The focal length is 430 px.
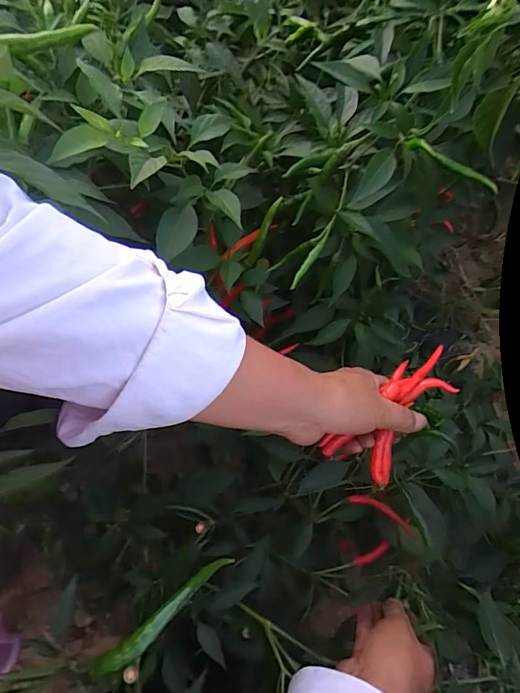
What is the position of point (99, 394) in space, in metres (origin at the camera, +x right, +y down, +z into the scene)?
(-0.091, 0.027, 0.242)

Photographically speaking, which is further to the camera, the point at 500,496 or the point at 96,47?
the point at 500,496

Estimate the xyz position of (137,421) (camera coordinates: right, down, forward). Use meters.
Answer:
(-0.074, 0.046, 0.259)

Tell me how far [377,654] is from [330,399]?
195 mm

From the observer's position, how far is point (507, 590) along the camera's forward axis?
1.898 feet

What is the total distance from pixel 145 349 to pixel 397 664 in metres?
0.295

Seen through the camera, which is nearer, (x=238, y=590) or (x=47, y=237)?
(x=47, y=237)

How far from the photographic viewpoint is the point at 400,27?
1.100 feet

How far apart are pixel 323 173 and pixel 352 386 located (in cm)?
16.8

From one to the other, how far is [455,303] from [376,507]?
40.1cm

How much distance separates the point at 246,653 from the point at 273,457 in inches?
7.64

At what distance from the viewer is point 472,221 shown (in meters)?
0.783

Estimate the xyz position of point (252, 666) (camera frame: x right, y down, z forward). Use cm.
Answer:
(-0.7, 32.0, 42.6)

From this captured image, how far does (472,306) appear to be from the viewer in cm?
73.9

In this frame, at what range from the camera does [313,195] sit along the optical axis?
13.68 inches

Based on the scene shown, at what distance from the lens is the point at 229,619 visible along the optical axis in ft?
1.408

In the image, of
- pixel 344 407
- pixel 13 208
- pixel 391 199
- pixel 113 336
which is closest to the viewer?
pixel 13 208

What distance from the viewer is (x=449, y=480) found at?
451 millimetres

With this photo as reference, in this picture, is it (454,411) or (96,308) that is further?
(454,411)

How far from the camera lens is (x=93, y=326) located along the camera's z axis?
21.6cm

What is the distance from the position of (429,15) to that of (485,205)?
537mm

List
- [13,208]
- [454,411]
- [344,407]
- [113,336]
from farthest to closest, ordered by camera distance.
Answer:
[454,411], [344,407], [113,336], [13,208]

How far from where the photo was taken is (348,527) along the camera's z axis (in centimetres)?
53.1
